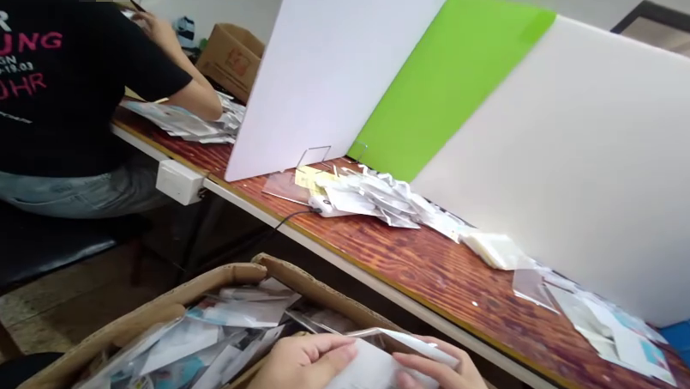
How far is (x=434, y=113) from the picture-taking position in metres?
0.825

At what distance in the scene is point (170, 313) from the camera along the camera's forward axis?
0.340 meters

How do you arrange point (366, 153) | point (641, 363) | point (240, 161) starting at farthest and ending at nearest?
1. point (366, 153)
2. point (641, 363)
3. point (240, 161)

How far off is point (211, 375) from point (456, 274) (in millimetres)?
490

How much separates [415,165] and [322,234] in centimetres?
53.8

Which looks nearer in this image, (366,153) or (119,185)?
(119,185)

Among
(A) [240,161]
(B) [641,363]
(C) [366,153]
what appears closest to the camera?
(A) [240,161]

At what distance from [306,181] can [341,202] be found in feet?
0.562

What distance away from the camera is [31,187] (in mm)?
510

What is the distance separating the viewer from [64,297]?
780mm

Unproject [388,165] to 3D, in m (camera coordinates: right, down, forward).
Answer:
(0.145, -0.126, 0.949)

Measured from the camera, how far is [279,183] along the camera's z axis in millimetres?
601

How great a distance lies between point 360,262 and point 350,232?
0.095 m

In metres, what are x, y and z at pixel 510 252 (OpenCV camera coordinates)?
(0.432, 0.205, 0.720)

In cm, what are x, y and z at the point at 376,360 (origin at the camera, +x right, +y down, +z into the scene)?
(2.9, 19.5, 22.0)

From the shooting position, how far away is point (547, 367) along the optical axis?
40.7 centimetres

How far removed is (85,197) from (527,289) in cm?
104.5

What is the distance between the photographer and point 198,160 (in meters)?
0.536

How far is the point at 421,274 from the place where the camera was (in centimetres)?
50.1

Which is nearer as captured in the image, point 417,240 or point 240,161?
point 240,161

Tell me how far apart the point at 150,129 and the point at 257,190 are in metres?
0.294

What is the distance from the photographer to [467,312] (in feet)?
1.483

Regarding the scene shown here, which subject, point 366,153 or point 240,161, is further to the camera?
point 366,153
